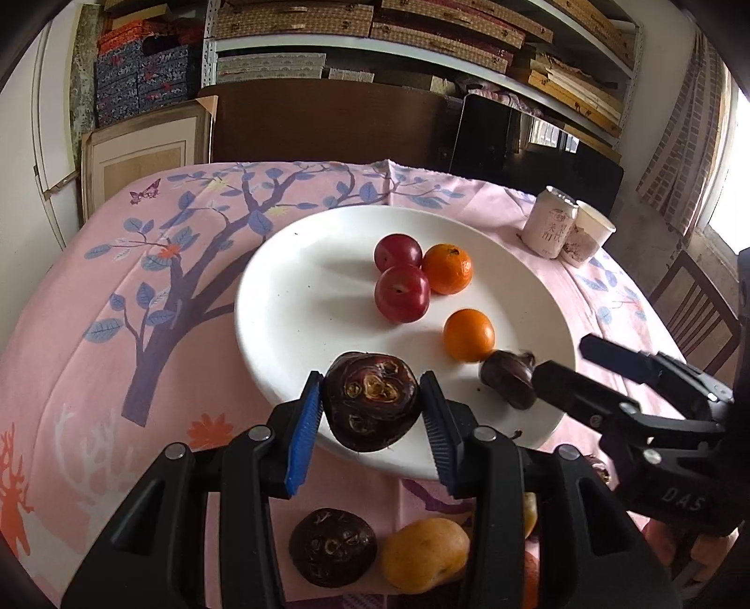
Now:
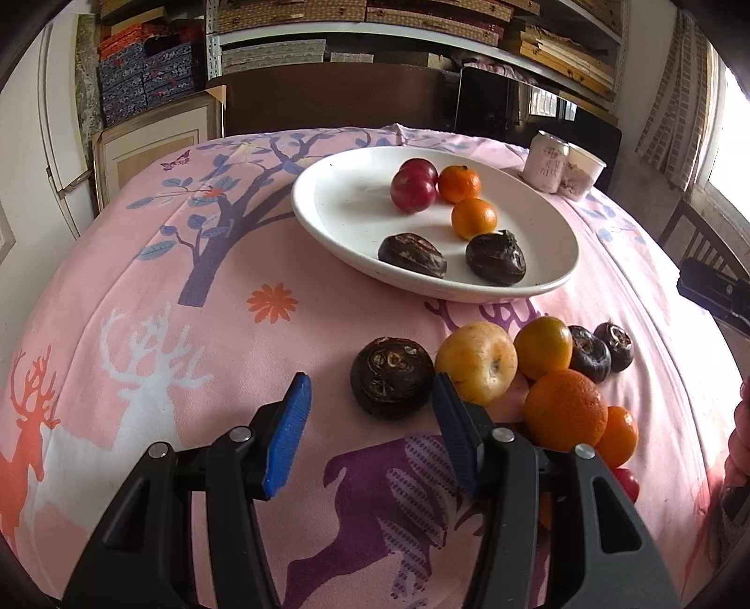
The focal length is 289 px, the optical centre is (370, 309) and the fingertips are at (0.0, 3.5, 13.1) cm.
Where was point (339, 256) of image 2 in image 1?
[271, 402]
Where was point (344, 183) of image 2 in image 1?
[309, 260]
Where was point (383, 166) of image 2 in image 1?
[361, 233]
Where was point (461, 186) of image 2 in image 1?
[449, 276]
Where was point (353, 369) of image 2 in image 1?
[291, 544]
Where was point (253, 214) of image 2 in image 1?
[202, 297]
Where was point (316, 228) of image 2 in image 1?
[250, 355]
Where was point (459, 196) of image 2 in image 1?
[446, 288]
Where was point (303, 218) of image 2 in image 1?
[240, 331]
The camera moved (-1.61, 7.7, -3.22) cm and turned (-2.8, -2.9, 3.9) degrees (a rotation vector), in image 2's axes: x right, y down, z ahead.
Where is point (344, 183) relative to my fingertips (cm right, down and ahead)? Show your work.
Match in image 1: (309, 260)
Lens distortion: too large to triangulate
Depth ~ 27.2 cm
Right of the camera ~ -2.6 cm
Down from the camera ~ -12.7 cm
Offset = (right, down, depth) - fingertips = (-2.6, -12.7, 27.2) - (0.0, 3.5, 13.1) = (-2.6, -16.2, 14.1) cm
Between the fingers? no
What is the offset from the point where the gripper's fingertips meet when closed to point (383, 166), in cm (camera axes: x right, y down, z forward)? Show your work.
Match in image 1: (361, 233)
Lens distortion: too large to triangulate
Depth ~ 30.0 cm
Right of the camera ~ 1.5 cm
Down from the camera ~ -16.2 cm
Offset = (right, down, depth) - fingertips = (1.5, -16.2, 30.0) - (0.0, 3.5, 13.1) = (1.5, -19.7, 16.9) cm
Between the fingers? no
